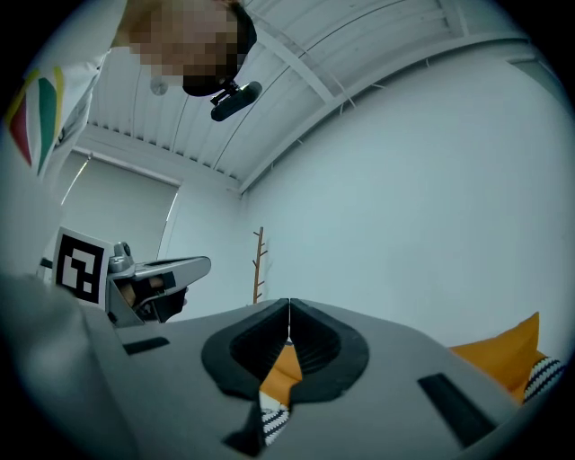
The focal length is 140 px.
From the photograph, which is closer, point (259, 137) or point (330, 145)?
point (330, 145)

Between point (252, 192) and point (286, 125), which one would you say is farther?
point (252, 192)

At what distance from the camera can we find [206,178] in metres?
1.92

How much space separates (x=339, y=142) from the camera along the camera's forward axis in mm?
1091

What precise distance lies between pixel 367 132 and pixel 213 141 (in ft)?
6.02

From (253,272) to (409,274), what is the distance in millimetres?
1474

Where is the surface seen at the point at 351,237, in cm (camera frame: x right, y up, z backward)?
(42.2, -5.4, -84.7)

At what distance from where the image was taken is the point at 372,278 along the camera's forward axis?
686 millimetres

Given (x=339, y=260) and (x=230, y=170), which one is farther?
(x=230, y=170)

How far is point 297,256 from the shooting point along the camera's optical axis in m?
1.14

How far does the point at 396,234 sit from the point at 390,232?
3.8 centimetres

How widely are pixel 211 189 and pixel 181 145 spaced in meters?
0.81

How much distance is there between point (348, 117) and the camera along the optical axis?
105.7 centimetres

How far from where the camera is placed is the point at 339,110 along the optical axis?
1129 millimetres

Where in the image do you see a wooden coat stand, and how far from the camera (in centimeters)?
(257,266), 123.4 centimeters

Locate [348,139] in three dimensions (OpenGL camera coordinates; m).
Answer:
(0.536, 0.802, -1.020)

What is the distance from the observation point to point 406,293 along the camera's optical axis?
0.53 metres

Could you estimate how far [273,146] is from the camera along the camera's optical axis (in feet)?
5.47
